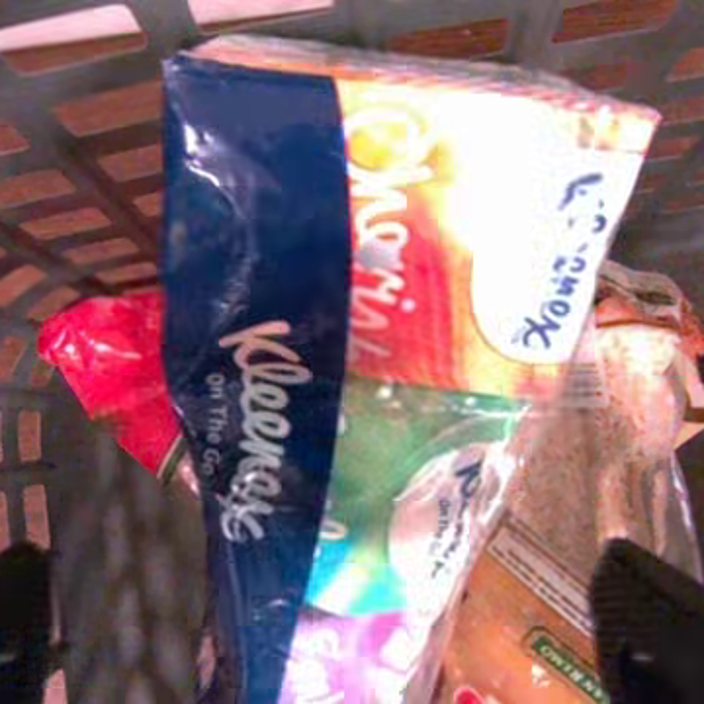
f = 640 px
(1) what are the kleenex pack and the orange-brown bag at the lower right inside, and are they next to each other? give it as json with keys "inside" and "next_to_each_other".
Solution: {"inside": "basket", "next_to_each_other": true}
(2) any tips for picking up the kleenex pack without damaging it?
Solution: grip it gently across its sides, since the plastic wrap and the tissues inside are soft and easy to crush.
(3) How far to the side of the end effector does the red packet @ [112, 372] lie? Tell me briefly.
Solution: Close to 3 inches left.
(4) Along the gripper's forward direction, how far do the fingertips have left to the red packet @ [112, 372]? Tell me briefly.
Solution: About 5 inches along the axis.
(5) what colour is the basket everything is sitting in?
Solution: the basket is dark grey.
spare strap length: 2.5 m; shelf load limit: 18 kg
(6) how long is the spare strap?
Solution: the spare strap is 2.5 m long.
